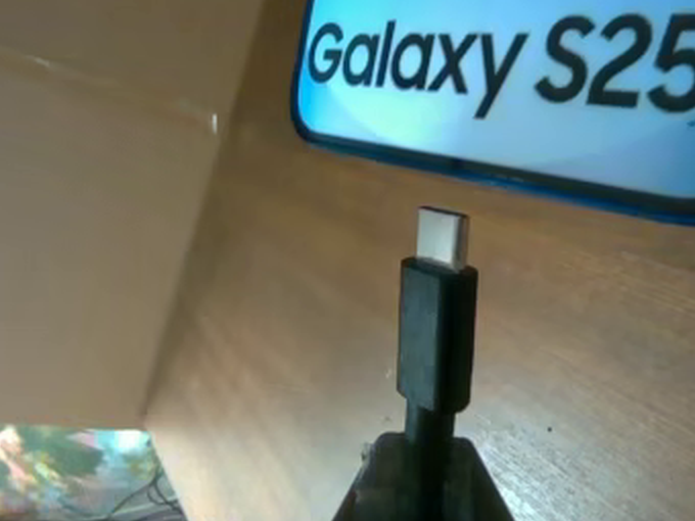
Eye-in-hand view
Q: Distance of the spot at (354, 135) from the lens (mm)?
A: About 88 millimetres.
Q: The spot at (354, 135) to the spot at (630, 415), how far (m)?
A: About 0.246 metres.
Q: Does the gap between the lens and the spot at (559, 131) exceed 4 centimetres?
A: Yes.
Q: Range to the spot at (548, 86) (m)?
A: About 0.065 metres.
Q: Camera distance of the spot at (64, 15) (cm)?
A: About 73.0 centimetres.
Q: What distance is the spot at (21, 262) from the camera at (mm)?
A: About 787 millimetres.
